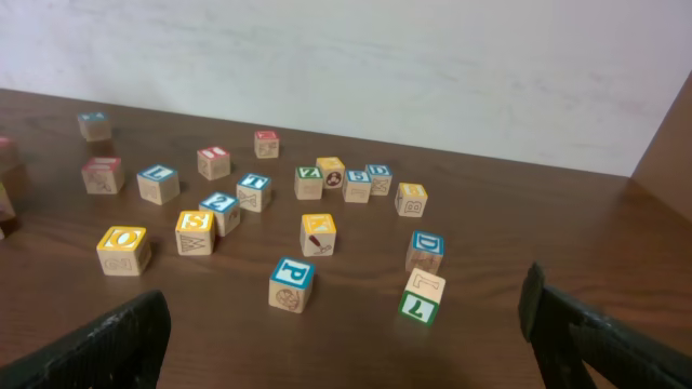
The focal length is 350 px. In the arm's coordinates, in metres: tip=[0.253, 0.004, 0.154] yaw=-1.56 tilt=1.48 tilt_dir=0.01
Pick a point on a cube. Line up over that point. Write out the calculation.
Cube: at (294, 271)
Where the gripper would land: below the image
Gap right in the image ~ -0.026 m
Gap up in the image ~ 0.152 m
Image right, in the arm's axes = (cos(yaw), sin(yaw)) = (cos(-1.56), sin(-1.56)) = (0.011, -1.000)
Image up, in the arm's axes = (-sin(yaw), cos(yaw)) = (1.000, 0.011)
Move = gap right * image right + gap up * image up = -0.026 * (0.011, -1.000) + 0.152 * (1.000, 0.011) = (0.152, 0.028) m
Target = tip + move = (0.253, 0.004) + (0.152, 0.028) = (0.405, 0.032) m
Distance to move = sqrt(0.152**2 + 0.028**2) = 0.155 m
Already lined up (within 0.02 m)? 0.155 >= 0.02, so no
